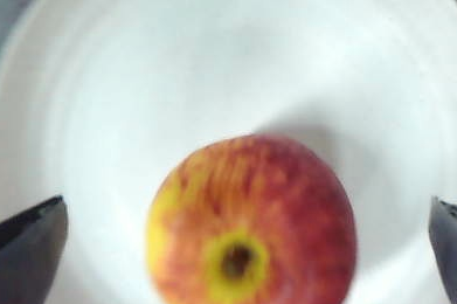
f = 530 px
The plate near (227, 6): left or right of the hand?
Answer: Left, as far as I can tell.
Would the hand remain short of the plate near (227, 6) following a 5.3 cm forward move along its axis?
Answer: yes
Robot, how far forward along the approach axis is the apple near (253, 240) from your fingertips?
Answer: Estimated 18 mm.
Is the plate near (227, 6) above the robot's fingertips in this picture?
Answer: Yes.
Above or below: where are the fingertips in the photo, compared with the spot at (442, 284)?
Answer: The fingertips appear above the spot at (442, 284) in the photo.
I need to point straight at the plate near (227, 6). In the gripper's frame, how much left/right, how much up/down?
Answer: Go 13 mm left and 34 mm up.
